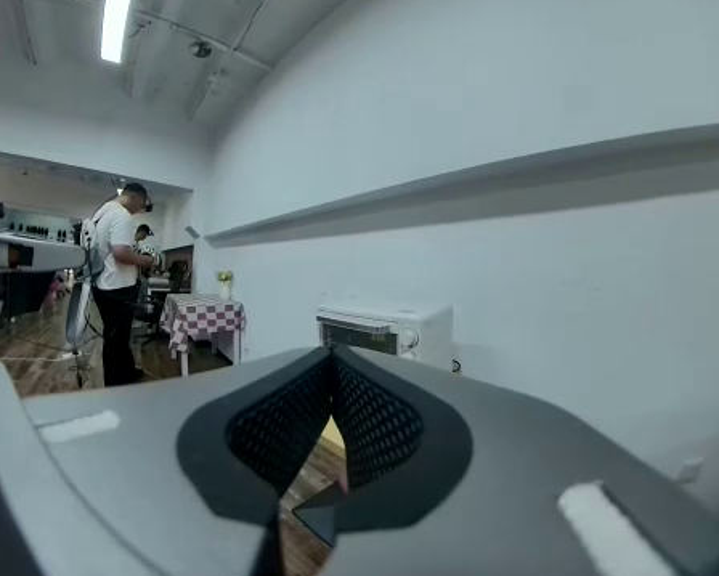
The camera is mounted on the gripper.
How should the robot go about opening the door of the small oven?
Grip the door by its top edge and pull it gently outward and down, taking care in case it is hot.
Could you tell me how far apart the toaster oven located at 381,328 and the spot at pixel 178,60 really are?
Around 318 centimetres
Quick one: the spot at pixel 262,255 nearer the lens than the toaster oven located at 381,328?
No
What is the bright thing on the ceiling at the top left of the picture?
A long ceiling light
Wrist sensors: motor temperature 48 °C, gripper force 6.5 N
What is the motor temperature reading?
The motor temperature is 48 °C.
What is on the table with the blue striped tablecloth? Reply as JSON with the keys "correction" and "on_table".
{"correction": "The tablecloth is checkered in pink and white, not blue striped.", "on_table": "a vase of yellow flowers"}
Is the spot at pixel 267,222 further back in the scene than the spot at pixel 222,271?
No
How far is the spot at pixel 178,60 from where the picture was taken?
Around 140 centimetres
